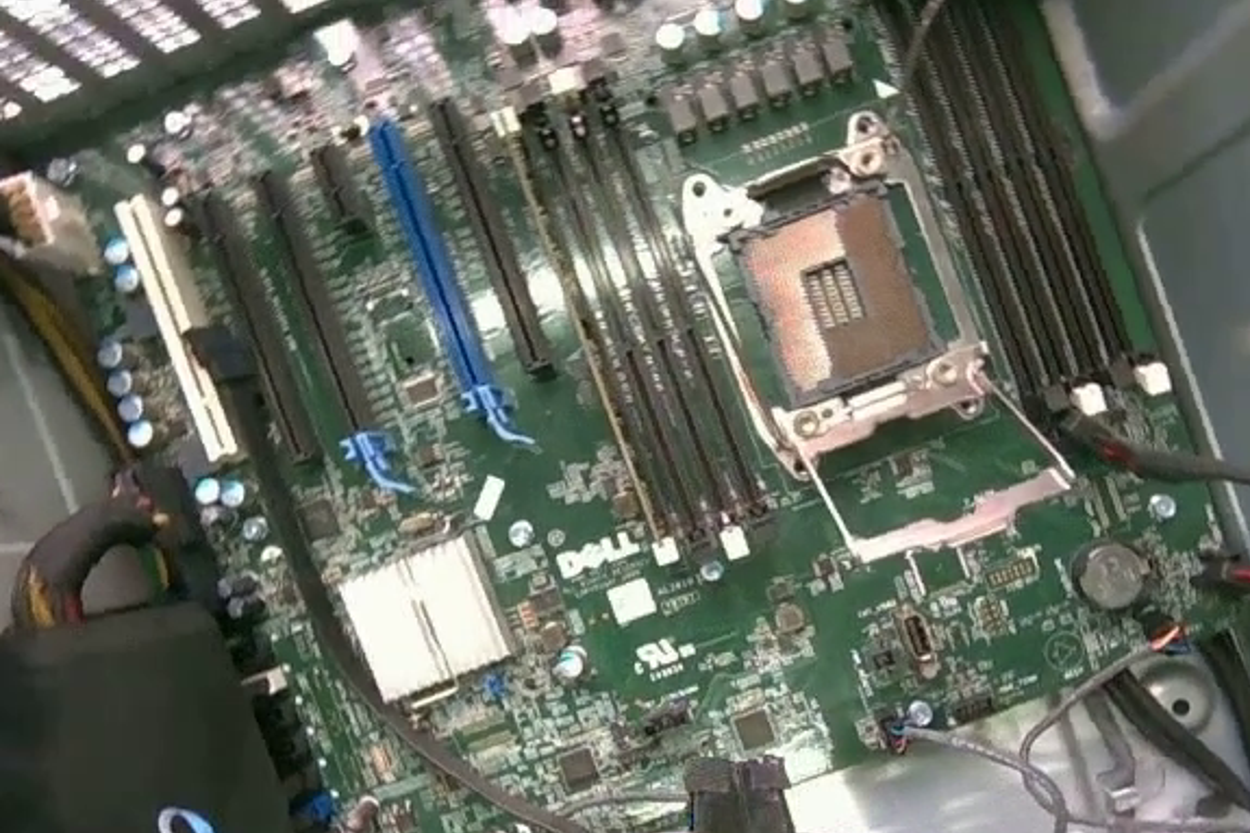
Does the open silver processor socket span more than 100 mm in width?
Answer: no
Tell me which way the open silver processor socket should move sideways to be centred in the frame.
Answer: left
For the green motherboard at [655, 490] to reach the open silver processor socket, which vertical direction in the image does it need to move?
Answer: up
